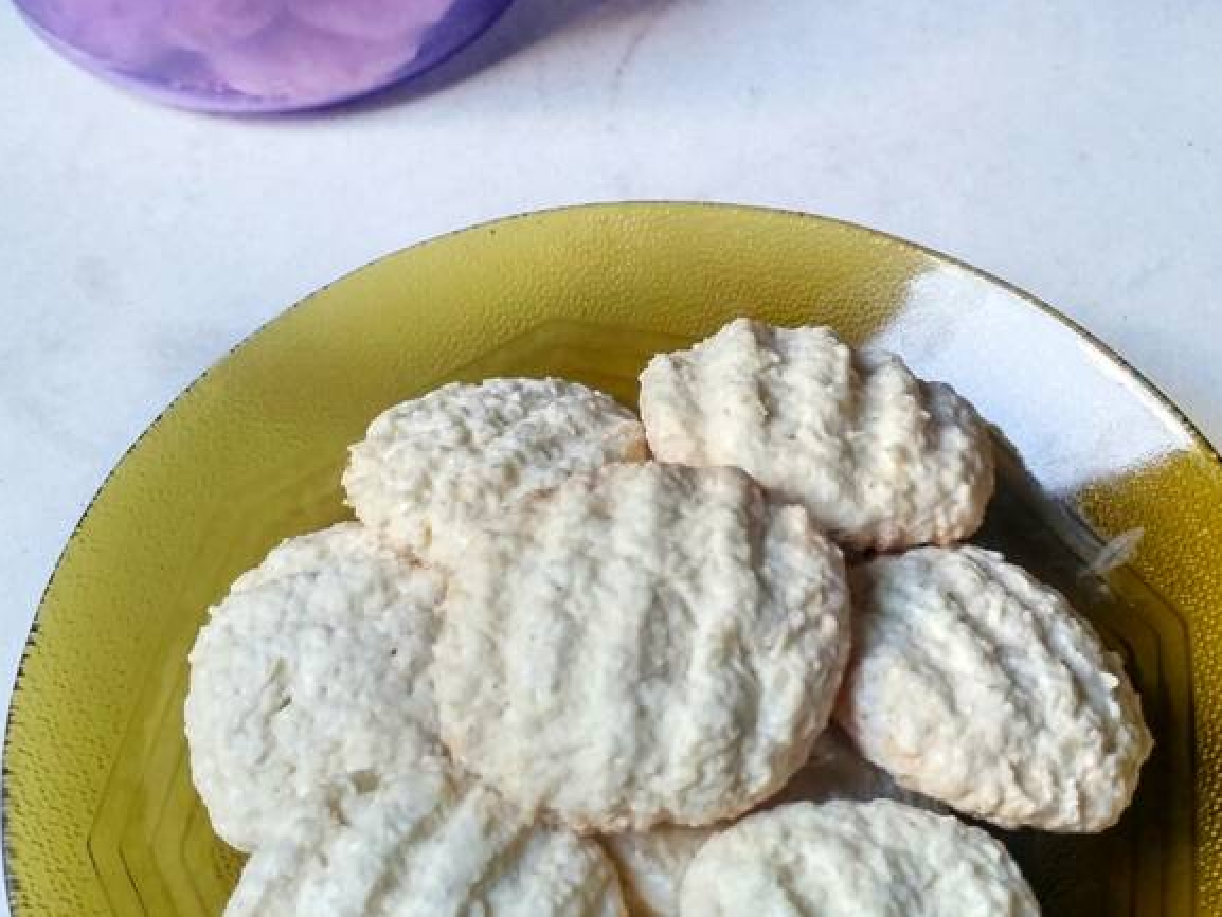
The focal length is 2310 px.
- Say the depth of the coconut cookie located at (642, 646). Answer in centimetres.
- ~32.1 cm
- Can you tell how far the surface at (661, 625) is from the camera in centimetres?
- ~32.4 cm
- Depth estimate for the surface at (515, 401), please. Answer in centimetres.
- ~37.3 cm
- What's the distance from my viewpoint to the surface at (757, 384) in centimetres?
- ~36.0 cm
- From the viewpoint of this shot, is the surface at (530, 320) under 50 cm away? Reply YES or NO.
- YES
